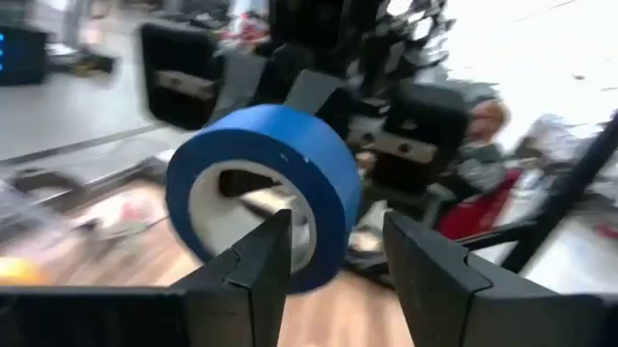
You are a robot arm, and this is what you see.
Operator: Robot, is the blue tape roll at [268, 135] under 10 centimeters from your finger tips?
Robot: Yep
